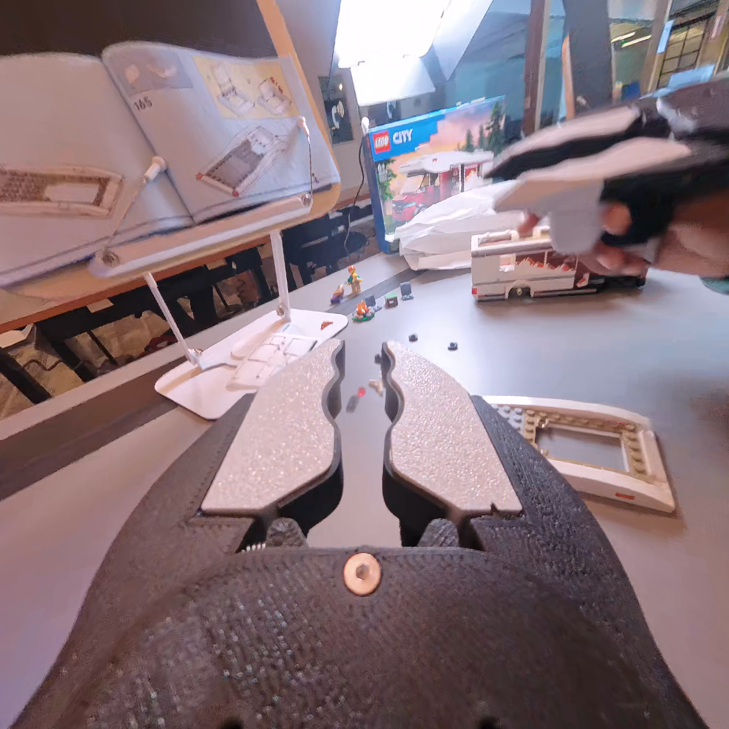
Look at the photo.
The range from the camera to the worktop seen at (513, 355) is 0.296 metres.
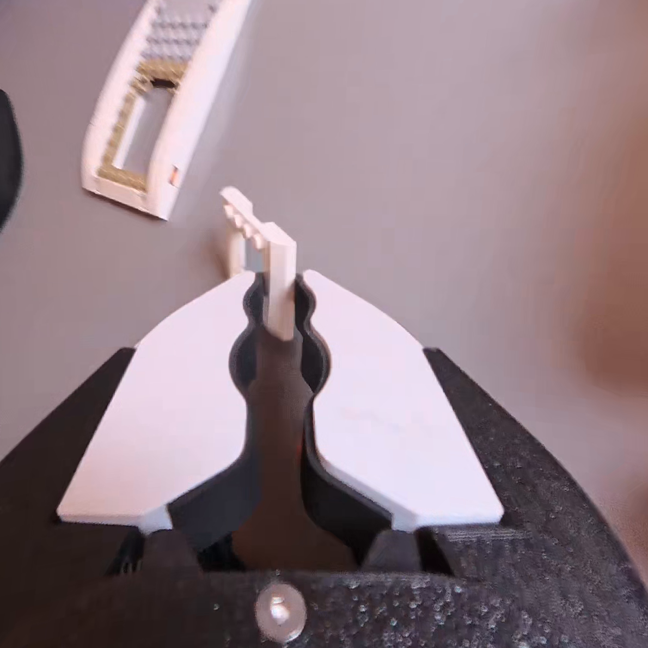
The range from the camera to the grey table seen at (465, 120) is 0.145 metres.
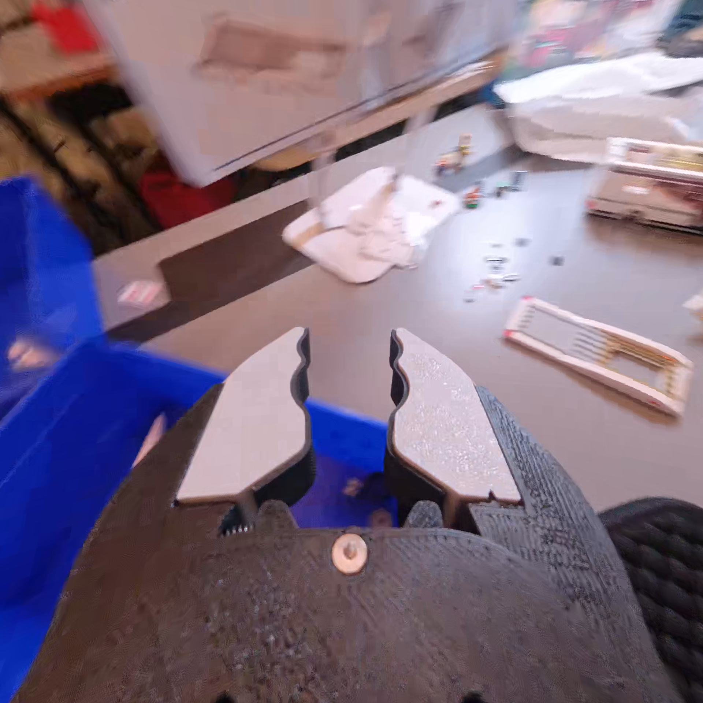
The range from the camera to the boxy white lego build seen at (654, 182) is 0.354 metres.
